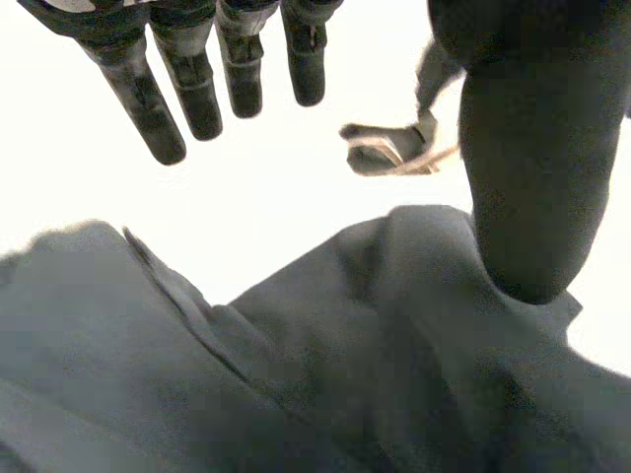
Does the surface at (147, 183) fall at a range of less than 50 inches from the camera?
yep

Please estimate how far the surface at (387, 186) lies from the surface at (27, 127). Roughly is fine.
around 20 inches

which is deeper the surface at (56, 58) or the surface at (327, 176)
the surface at (327, 176)

I want to know how far the surface at (27, 127) is from the camera. Roughly is fine.
around 21 inches

What distance separates the surface at (387, 186) from the camera? Roughly is fine.
around 20 inches

Which of these is closer to the viewer: the surface at (141, 152) or the surface at (324, 231)?
the surface at (324, 231)

How much distance lies between the surface at (324, 231) and the surface at (56, 58), point to point? Roughly is fine.
around 18 inches

